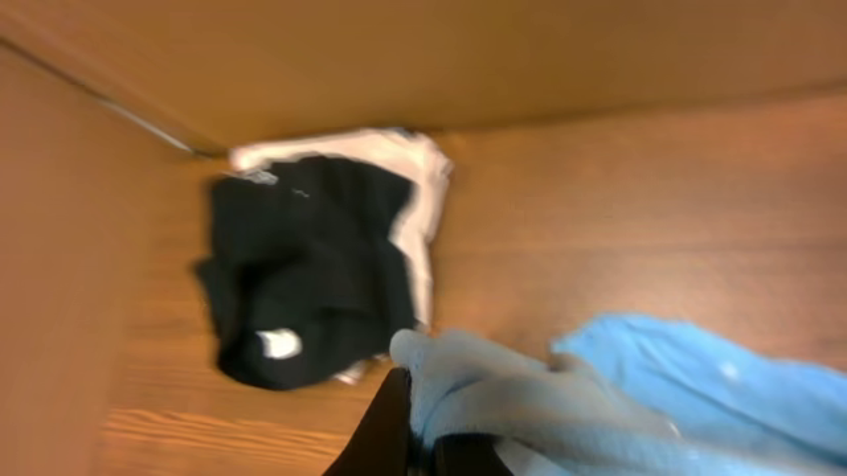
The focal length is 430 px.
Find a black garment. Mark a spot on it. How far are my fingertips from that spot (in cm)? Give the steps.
Where the fingertips would meet: pixel (420, 391), depth ≈ 9.5 cm
Black garment: pixel (301, 273), depth ≈ 39.4 cm
Forward = object depth - fingertip depth = 39.4 - 9.5 = 29.9 cm
Right of the fingertips ≈ -11.2 cm
Down from the fingertips ≈ -0.3 cm
Distance = sqrt(forward^2 + right^2 + down^2) = sqrt(29.9^2 + (-11.2)^2 + (-0.3)^2) = 31.9 cm
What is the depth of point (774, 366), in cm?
37.8
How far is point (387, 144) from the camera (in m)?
0.50
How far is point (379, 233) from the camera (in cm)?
42.3
